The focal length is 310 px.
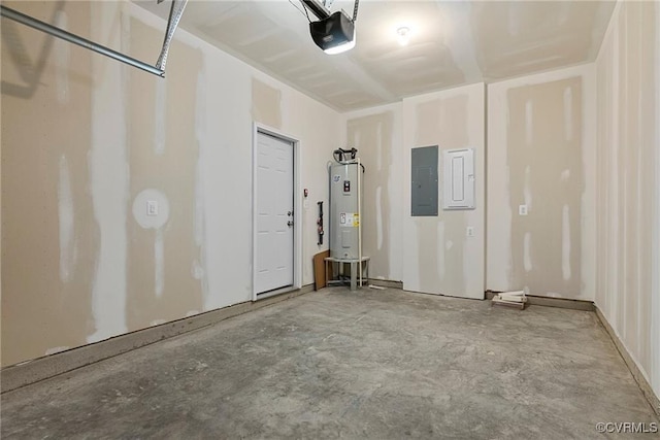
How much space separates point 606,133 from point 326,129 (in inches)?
146

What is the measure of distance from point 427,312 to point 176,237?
2973mm

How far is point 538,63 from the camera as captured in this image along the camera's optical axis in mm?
3859

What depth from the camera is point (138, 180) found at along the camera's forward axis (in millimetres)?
2756

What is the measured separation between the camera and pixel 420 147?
4875 millimetres

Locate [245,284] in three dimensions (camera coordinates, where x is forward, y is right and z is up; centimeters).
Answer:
(381, -103, -80)

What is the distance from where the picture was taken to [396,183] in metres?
5.22

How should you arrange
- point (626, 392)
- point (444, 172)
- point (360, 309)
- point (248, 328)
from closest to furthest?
point (626, 392) < point (248, 328) < point (360, 309) < point (444, 172)

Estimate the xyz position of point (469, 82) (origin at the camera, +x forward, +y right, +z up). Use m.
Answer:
(4.43, 2.00, 1.96)

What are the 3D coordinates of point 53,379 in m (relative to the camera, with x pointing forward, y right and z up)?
(2.19, -1.96, -1.13)

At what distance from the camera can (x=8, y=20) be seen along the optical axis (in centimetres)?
208

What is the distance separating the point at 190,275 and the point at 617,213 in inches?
159

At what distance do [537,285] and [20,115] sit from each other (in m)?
5.52

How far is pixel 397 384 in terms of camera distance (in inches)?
82.2

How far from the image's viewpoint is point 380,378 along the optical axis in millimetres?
2172

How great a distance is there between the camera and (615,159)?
2.83 m

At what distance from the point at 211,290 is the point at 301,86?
312 centimetres

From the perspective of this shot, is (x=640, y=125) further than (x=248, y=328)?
No

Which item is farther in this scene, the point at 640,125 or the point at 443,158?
the point at 443,158

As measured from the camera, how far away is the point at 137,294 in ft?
8.98

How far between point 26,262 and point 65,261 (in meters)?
0.22

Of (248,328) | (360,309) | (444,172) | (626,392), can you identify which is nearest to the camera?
(626,392)

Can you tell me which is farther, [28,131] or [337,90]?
[337,90]
